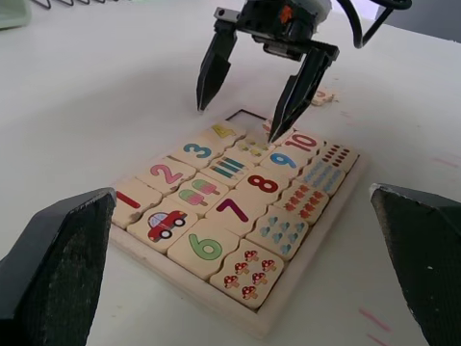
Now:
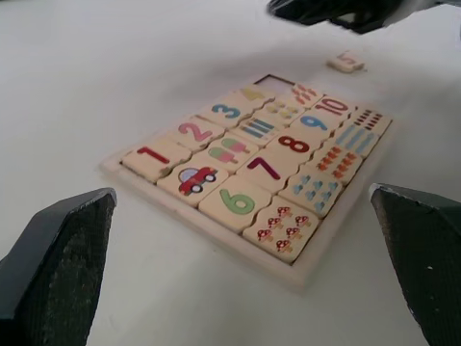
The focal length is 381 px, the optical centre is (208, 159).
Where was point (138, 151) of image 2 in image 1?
hidden
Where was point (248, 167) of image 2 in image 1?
[217, 209]
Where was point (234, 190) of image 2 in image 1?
[202, 234]
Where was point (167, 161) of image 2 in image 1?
[138, 205]
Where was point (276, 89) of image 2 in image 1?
[248, 125]
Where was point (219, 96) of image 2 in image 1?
[191, 135]
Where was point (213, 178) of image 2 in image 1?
[182, 223]
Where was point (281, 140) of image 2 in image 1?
[250, 179]
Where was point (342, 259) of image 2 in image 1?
[306, 303]
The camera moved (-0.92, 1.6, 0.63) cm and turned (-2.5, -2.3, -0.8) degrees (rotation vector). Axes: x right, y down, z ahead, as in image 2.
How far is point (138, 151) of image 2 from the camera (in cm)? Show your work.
In image 1: hidden, so can't triangulate
Depth by eye ≈ 22.5 cm
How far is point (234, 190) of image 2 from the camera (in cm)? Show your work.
In image 1: (202, 234)
Lens distortion: small
Corrected for the turn = (202, 234) rotated by (2.5, 2.3, 0.8) degrees = (216, 217)
Disparity in y = 217 - 190 = 27 px
Pixels from centre = 217 - 159 = 58 px
Depth = (focal length × move down - pixels from centre × move ahead) / disparity = (381 × 1.6 - 58 × 0.63) / 27 = (609.6 - 36.54) / 27 = 573.06 / 27 = 21.2 cm
